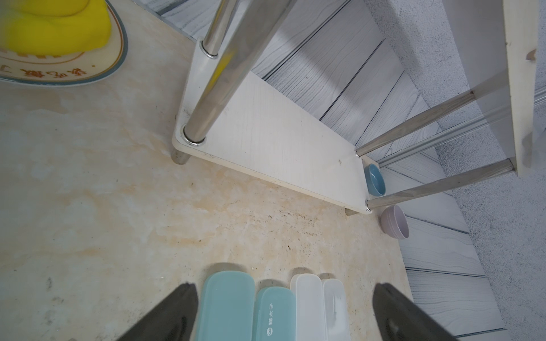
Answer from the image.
**Robot self-check: advance 100 mm in gripper direction; still short of the plate @ column 80, row 68? (yes/no)**
Yes.

**how much do we translate the arm in the plane at right angles to the fingers to target the plate @ column 80, row 68
Answer in mm. Roughly is fine. Number only. Use signs: + is right and up.**
-241, 98

